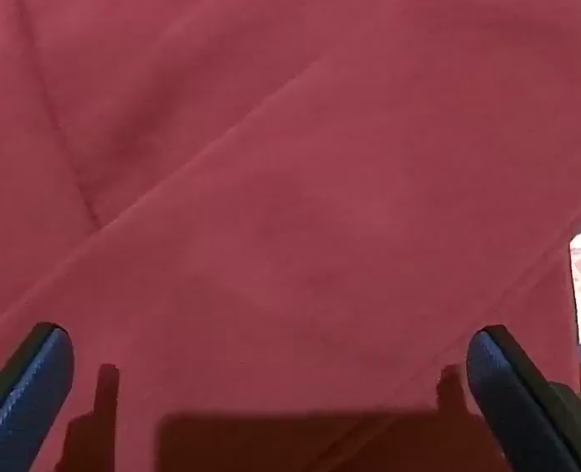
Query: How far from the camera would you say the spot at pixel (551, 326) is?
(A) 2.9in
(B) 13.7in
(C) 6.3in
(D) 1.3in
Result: (C) 6.3in
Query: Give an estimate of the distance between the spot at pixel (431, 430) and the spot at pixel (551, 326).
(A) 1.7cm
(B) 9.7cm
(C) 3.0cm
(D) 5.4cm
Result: (D) 5.4cm
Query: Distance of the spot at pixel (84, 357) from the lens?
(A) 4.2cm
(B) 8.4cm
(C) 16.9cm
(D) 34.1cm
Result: (C) 16.9cm
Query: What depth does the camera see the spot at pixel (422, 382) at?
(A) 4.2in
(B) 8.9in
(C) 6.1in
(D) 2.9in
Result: (C) 6.1in
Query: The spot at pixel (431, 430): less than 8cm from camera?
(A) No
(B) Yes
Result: (A) No
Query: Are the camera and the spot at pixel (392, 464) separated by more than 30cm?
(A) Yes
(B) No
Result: (B) No
